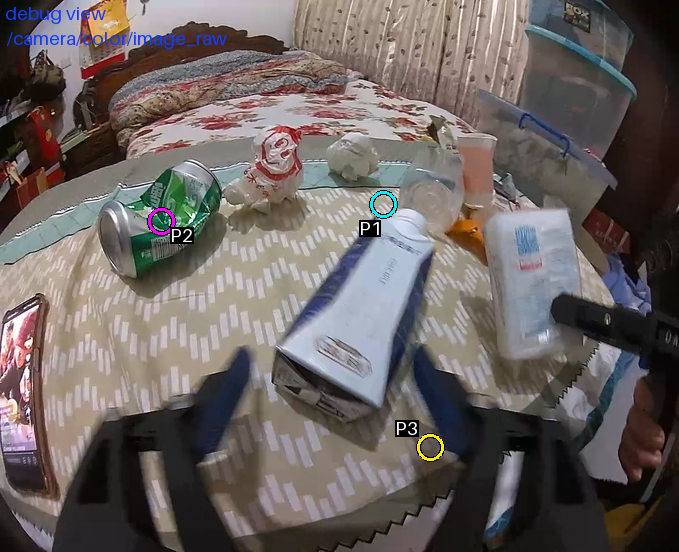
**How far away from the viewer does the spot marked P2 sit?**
approx. 17.4 cm

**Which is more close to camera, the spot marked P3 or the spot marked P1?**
the spot marked P3

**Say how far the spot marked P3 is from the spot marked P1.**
approx. 23.7 cm

